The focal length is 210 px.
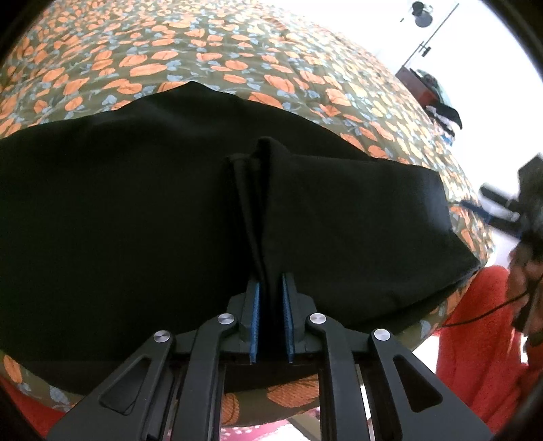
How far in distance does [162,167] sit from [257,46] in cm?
38.3

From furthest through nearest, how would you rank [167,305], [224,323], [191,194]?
1. [191,194]
2. [167,305]
3. [224,323]

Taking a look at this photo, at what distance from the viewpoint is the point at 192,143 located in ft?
0.456

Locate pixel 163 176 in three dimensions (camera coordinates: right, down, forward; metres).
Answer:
(-0.070, -0.032, 0.124)

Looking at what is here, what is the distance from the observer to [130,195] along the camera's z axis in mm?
111

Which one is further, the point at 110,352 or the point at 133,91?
the point at 133,91

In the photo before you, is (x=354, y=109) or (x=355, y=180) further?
(x=354, y=109)

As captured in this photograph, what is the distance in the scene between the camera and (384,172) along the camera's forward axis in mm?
181

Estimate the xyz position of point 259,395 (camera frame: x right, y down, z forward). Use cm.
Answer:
(-0.6, 10.8, 10.0)

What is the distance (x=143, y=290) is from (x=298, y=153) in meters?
0.156

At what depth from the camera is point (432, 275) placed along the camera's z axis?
6.60 inches

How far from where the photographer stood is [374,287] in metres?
0.138

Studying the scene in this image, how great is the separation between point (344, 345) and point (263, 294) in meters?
0.056

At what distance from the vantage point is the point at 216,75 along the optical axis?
0.723 feet

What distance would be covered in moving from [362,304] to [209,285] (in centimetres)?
10.2

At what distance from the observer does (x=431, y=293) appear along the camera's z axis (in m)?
0.155

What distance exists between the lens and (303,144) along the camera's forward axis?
17.6cm
